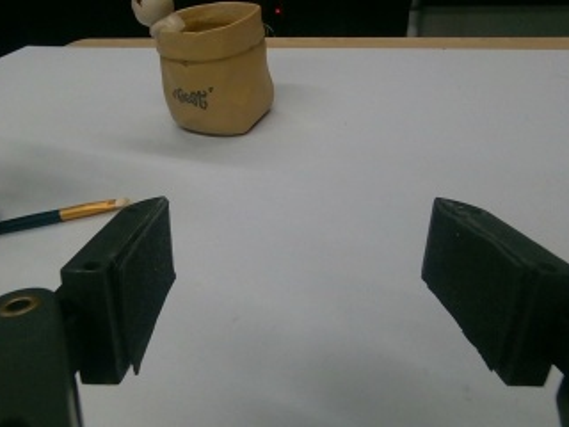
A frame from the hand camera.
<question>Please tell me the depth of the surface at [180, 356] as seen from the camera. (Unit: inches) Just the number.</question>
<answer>6.2</answer>
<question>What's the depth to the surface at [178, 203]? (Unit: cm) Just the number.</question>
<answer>23.6</answer>
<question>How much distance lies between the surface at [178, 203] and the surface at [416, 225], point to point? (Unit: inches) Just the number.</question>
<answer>5.4</answer>
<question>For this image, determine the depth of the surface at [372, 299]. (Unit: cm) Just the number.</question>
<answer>16.7</answer>
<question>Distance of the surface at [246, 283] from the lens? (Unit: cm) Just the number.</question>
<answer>18.2</answer>
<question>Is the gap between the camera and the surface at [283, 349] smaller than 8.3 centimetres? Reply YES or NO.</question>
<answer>NO</answer>
